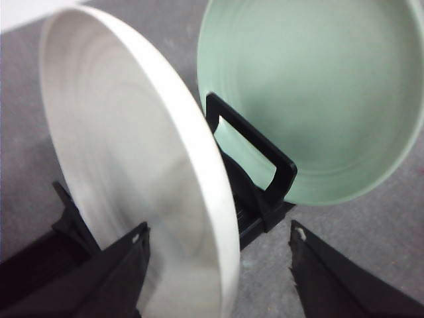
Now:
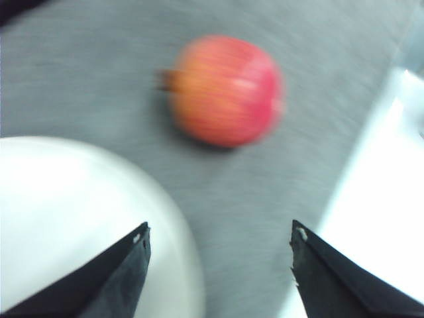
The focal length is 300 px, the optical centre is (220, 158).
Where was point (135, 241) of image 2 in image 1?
on the gripper
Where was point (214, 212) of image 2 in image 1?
out of view
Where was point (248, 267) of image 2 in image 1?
out of view
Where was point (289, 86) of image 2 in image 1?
out of view
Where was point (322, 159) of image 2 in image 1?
out of view
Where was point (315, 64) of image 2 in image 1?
out of view
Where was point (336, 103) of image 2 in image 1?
out of view
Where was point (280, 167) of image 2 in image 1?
out of view
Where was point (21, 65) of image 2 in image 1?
[272, 259]
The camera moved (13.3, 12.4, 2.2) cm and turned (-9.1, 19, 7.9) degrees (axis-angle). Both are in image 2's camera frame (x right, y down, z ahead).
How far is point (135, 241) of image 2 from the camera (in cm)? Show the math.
Same point in image 1: it moves with the camera, so can't triangulate
Estimated depth ≈ 10.6 cm
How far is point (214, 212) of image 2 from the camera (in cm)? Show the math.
Same point in image 1: out of view, so can't triangulate
Estimated depth ≈ 23.5 cm
